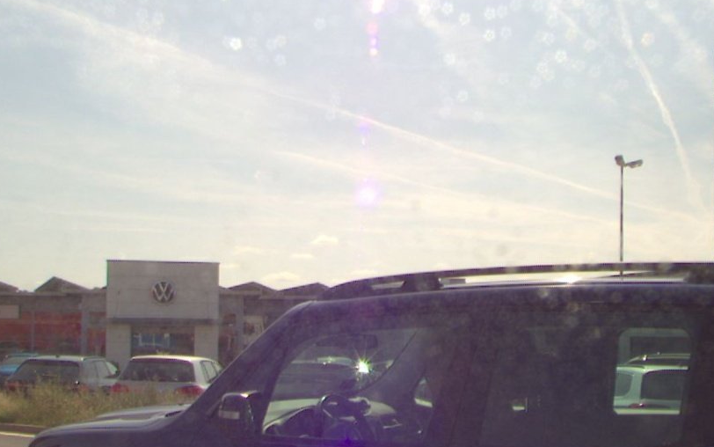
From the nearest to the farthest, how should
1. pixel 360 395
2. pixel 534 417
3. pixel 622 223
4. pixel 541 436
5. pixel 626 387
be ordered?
pixel 626 387, pixel 534 417, pixel 541 436, pixel 360 395, pixel 622 223

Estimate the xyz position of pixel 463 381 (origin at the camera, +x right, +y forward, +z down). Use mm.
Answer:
(332, 2637, 472)

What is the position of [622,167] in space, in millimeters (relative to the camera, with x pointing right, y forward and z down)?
(12001, 39595, -2342)

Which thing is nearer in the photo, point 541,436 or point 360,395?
point 541,436

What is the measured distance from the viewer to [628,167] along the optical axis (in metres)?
39.7

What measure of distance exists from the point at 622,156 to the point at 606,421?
125 ft

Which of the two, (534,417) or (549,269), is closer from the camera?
(549,269)

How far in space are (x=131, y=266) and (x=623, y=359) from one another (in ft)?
110

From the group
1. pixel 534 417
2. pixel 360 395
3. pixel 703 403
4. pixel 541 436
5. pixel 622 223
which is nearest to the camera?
pixel 703 403

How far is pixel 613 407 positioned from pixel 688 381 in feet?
0.88

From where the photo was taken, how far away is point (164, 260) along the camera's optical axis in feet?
114

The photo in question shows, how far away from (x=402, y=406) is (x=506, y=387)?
174 cm

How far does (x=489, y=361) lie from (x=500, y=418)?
0.18 metres

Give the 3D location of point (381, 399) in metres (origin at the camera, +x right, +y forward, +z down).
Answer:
(0.13, 4.37, 0.87)

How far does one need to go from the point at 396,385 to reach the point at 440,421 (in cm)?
148

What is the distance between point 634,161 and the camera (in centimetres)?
3941

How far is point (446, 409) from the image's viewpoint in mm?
3075

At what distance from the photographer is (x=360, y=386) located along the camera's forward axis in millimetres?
4457

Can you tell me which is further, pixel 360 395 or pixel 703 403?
pixel 360 395

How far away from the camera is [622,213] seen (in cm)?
3934

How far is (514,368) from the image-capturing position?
279 centimetres

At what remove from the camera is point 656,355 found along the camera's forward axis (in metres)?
2.50

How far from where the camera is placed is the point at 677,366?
2363 millimetres
